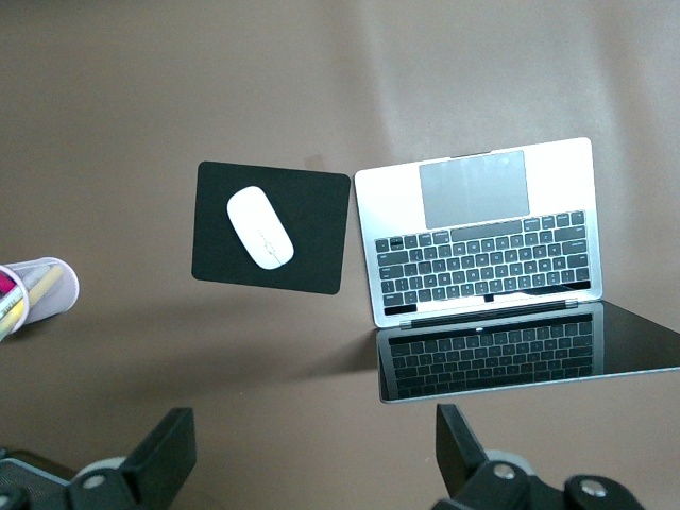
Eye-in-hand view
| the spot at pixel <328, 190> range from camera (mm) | 544 |
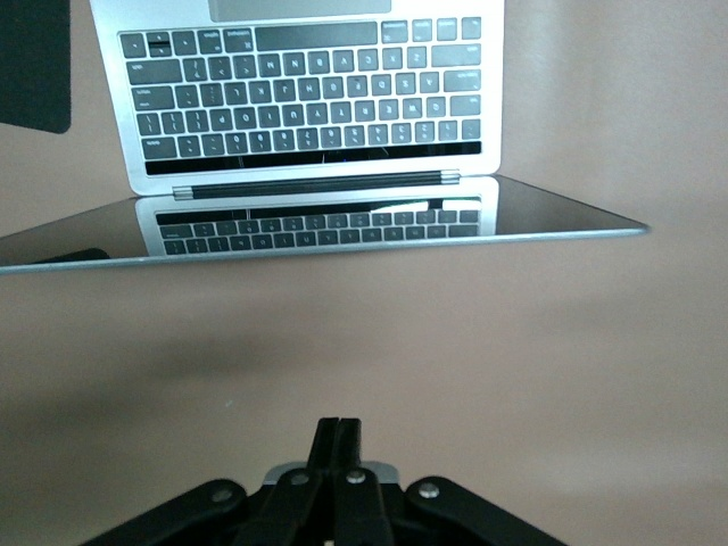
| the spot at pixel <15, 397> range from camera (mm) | 408 |
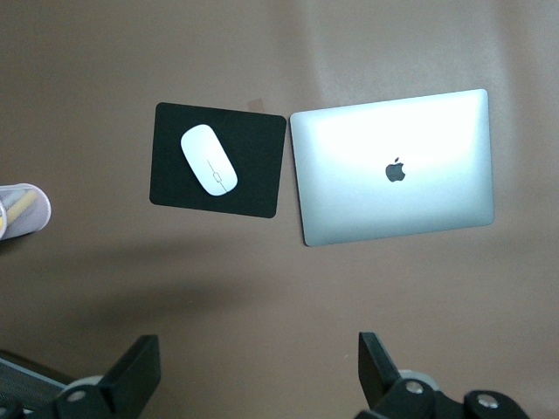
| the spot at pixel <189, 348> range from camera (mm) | 576 |
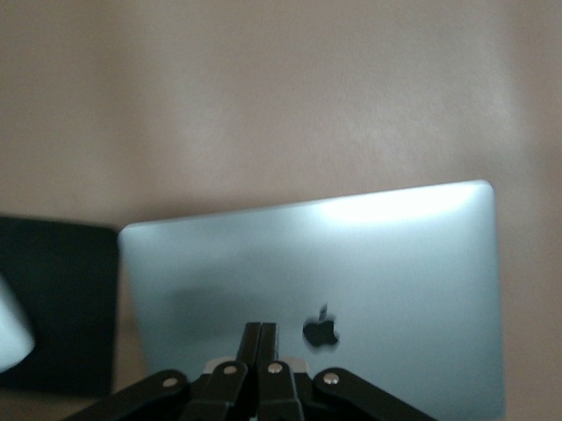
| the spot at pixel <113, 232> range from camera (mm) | 284 |
